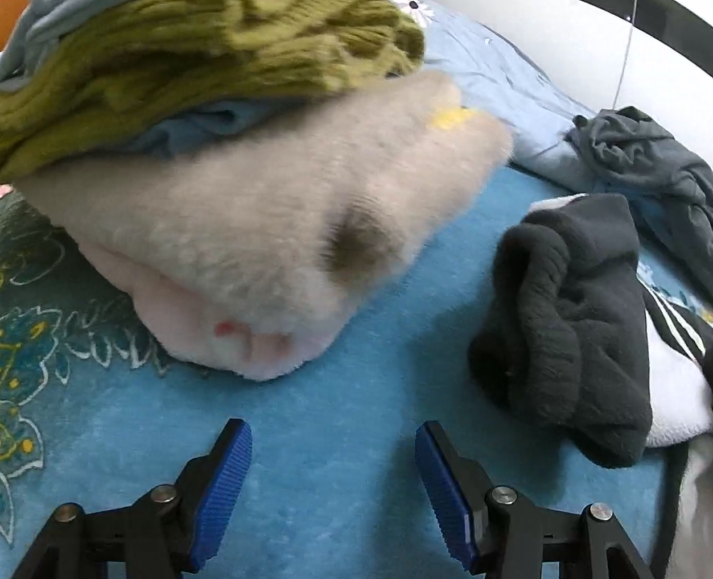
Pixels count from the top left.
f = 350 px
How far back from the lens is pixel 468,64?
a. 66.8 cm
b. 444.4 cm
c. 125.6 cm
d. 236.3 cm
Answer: a
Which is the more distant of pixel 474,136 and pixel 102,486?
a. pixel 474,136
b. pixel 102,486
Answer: a
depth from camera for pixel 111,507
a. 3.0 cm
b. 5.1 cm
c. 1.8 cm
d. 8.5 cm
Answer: d
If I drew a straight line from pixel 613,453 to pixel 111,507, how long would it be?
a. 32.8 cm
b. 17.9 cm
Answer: b
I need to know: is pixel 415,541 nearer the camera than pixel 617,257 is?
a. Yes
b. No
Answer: a
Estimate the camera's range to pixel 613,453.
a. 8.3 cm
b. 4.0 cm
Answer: a
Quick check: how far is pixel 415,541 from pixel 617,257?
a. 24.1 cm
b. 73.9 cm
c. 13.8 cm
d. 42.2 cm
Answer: c
